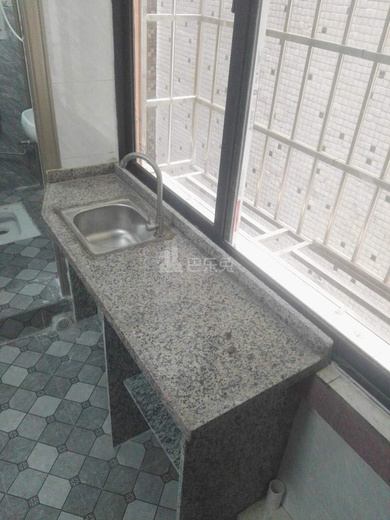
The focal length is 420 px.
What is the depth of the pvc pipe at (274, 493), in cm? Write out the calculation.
Edge pixels: (279, 479), (270, 511)
Physical size ≈ 11.1 cm
Size in pixels = √((279 − 270)² + (511 − 479)²) = 33 px
Distance from the camera = focal length × physical size / size in pixels = 420 × 11.1 / 33 = 141.3 cm
